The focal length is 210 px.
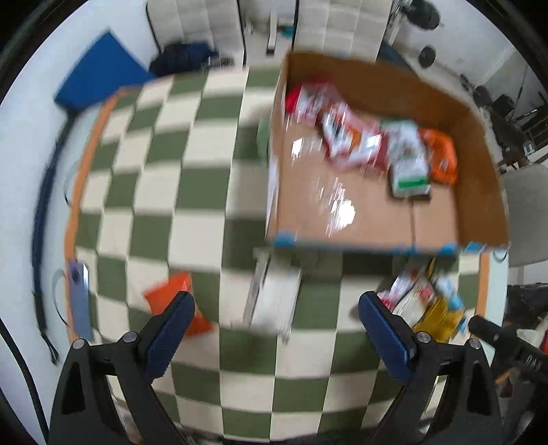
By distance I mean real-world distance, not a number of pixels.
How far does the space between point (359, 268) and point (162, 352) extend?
243 millimetres

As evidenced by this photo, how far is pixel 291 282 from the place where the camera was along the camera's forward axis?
0.227m

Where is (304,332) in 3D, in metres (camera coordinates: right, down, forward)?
(0.037, 0.127, 0.243)

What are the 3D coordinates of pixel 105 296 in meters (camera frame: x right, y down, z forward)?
(-0.276, 0.105, 0.247)

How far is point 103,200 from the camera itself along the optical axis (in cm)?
26.9

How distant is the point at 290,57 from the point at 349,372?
0.430 m

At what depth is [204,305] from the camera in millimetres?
248

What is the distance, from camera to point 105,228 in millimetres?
262

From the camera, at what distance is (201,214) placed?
265mm

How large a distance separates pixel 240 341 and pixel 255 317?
0.175 feet

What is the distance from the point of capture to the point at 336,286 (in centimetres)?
25.1

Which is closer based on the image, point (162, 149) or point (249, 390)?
point (249, 390)

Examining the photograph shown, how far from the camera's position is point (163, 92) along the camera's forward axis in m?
0.300

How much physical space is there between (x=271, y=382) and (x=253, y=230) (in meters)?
0.209

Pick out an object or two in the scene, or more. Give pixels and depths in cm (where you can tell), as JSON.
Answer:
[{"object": "green-and-cream checked tablecloth", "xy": [205, 191], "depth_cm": 26.9}, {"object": "small orange packet", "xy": [165, 293], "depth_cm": 21.4}, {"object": "blue mat", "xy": [99, 71]}, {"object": "cardboard box", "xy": [476, 191]}, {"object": "red-and-white bag", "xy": [338, 136], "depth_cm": 25.8}, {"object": "orange bag", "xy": [441, 154], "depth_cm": 24.0}]

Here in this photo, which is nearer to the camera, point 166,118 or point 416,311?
point 416,311

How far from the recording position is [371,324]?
0.086m
